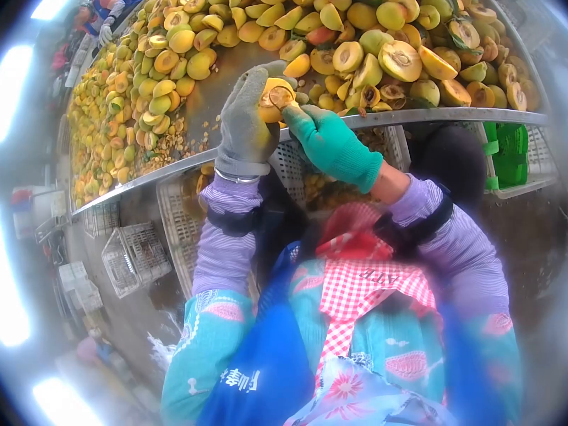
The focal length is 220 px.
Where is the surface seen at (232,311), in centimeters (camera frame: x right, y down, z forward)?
(-6.7, 12.5, 25.2)

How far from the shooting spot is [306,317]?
0.215 m

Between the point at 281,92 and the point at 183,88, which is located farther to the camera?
the point at 183,88

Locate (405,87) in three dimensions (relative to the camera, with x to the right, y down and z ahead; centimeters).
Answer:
(18.7, -19.8, 25.8)

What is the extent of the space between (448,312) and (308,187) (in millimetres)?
637

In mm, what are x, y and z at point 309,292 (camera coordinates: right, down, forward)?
(29, 92, 240)

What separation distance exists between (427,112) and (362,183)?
0.182 m

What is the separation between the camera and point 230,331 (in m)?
0.219

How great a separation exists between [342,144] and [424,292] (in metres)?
0.183

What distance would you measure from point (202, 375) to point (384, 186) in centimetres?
26.8

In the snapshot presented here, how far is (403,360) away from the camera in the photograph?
14.7cm

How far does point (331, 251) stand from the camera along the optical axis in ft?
1.302

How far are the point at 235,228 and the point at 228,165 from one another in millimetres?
91

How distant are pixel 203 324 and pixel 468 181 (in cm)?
39.7

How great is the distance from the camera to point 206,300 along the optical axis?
0.258m

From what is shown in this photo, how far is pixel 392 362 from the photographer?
149 mm

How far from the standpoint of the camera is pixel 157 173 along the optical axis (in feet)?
1.595

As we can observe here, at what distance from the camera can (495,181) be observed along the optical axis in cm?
33.0

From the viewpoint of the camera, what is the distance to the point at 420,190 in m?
0.209
